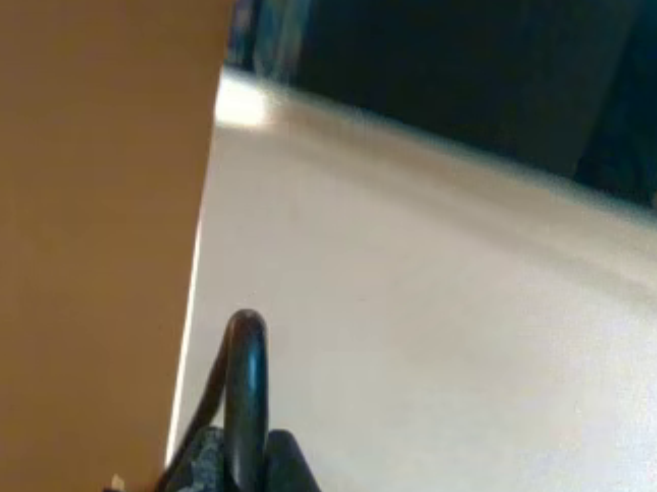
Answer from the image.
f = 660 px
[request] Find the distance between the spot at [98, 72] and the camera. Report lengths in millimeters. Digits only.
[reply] 426
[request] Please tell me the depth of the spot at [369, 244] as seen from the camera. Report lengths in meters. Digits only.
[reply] 0.463
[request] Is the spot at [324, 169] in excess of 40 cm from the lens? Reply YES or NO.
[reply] YES
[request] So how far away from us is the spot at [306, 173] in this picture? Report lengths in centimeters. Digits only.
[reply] 48.8
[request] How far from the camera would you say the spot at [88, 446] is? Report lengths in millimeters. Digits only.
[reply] 554
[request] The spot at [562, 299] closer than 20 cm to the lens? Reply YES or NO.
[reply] NO
